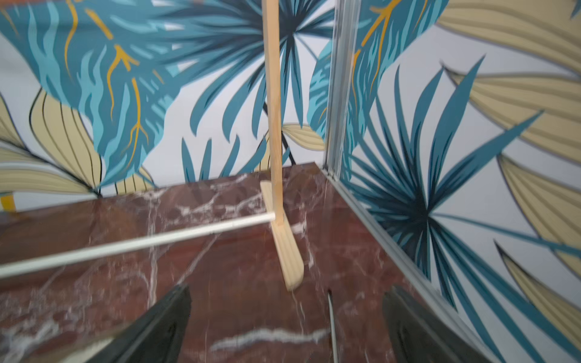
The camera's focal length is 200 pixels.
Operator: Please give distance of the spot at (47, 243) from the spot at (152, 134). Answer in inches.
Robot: I'd say 9.2 inches.
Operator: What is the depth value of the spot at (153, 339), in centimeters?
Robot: Approximately 7.3 centimeters.
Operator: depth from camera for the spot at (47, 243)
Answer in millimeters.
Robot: Approximately 335 millimeters.
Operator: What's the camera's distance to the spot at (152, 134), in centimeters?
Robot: It's 41.4 centimeters away.
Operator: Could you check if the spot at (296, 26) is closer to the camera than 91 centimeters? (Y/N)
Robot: Y
